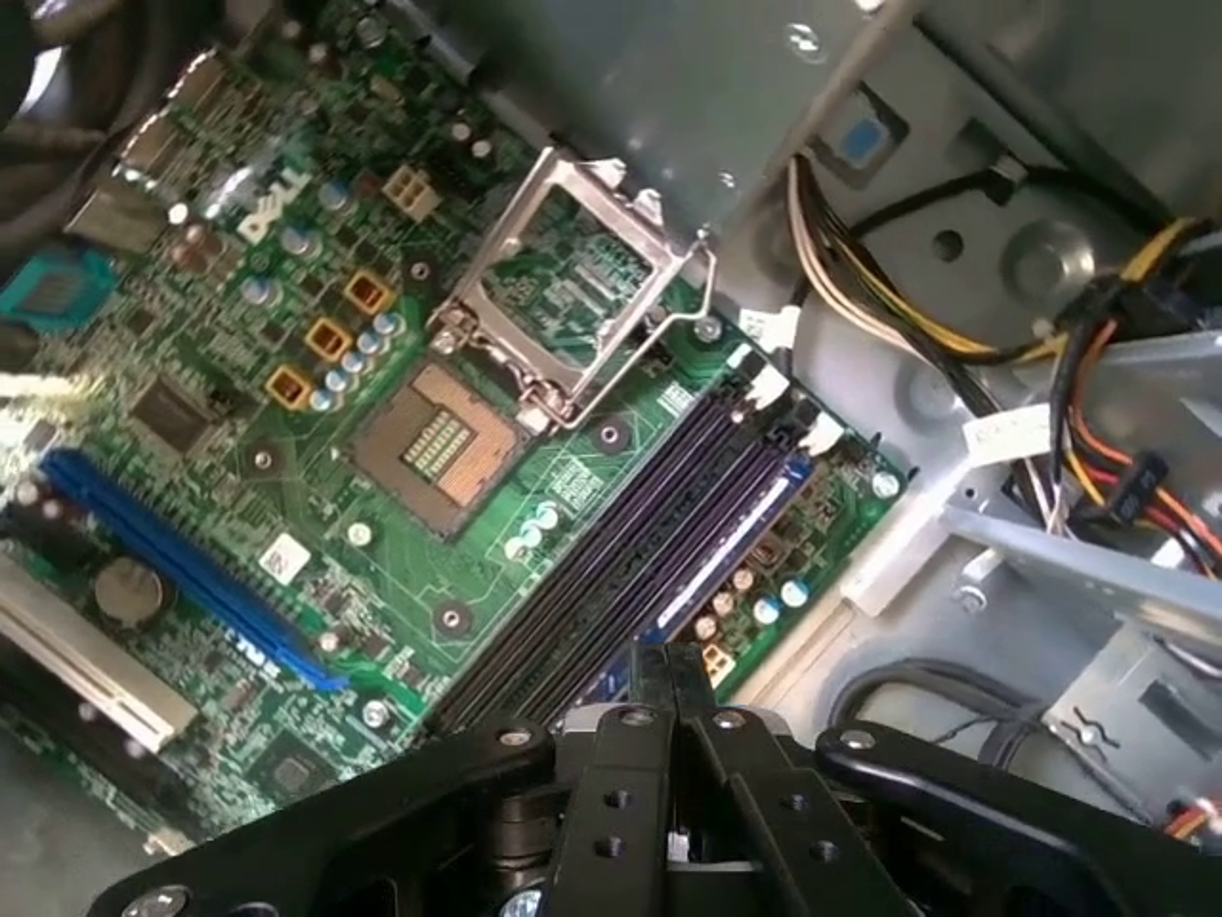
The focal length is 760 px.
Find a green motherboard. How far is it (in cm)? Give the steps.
Position in the image: (256, 383)
Edge pixels: (19, 737), (524, 141)
Span in pixels = sqrt((524 - 19)**2 + (737 - 141)**2) = 781 px
Physical span ~ 24.3 cm
Distance from the camera = focal length * physical span / span in pixels = 760 * 24.3 / 781 = 23.6 cm
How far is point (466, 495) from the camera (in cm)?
22.7
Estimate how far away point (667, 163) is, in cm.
17.6
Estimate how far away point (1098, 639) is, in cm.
23.5
